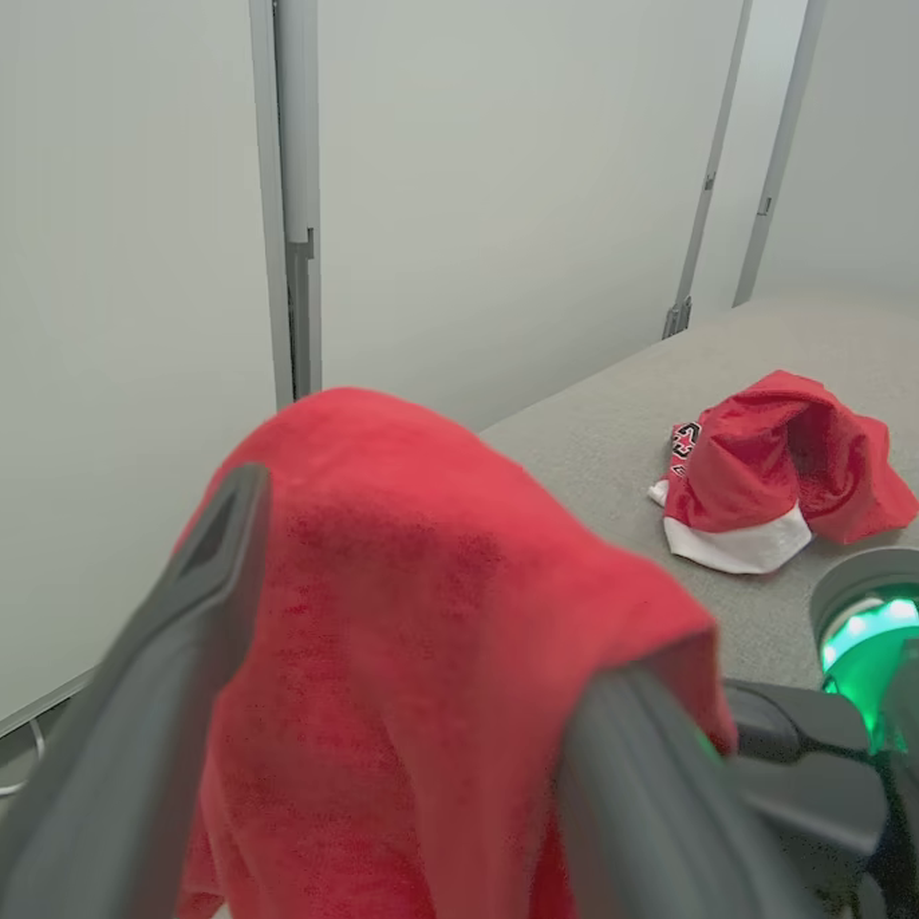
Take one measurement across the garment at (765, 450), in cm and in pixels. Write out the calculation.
Actual size ≈ 10.7 cm
Edge pixels: (743, 391), (802, 547)
Size in the image = √((802 - 743)² + (547 - 391)²) = 167 px
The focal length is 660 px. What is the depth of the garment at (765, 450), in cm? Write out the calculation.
Depth = focal length · actual size / size in the image = 660 · 10.7 / 167 = 42.3 cm
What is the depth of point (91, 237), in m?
0.566
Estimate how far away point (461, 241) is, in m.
0.930
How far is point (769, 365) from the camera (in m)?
0.744
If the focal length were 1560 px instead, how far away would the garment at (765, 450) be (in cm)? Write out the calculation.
Depth = focal length · actual size / size in the image = 1560 · 10.7 / 167 = 100.0 cm
